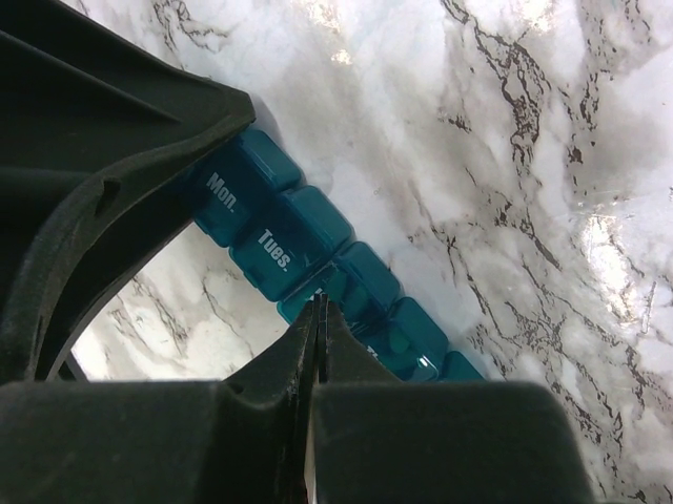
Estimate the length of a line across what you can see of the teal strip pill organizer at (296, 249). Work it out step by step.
Actual size ≈ 4.2 cm
Opposite edges: (286, 319), (367, 245)
Apparent size = sqrt((367 - 286)^2 + (319 - 245)^2) = 110 px
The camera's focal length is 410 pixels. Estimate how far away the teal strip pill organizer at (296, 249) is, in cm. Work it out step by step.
Depth = focal length * actual size / apparent size = 410 * 4.2 / 110 = 15.7 cm
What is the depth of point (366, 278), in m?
0.15
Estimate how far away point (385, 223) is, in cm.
15.6
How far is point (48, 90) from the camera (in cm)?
10.0
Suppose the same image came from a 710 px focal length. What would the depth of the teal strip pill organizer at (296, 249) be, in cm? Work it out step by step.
Depth = focal length * actual size / apparent size = 710 * 4.2 / 110 = 27.1 cm
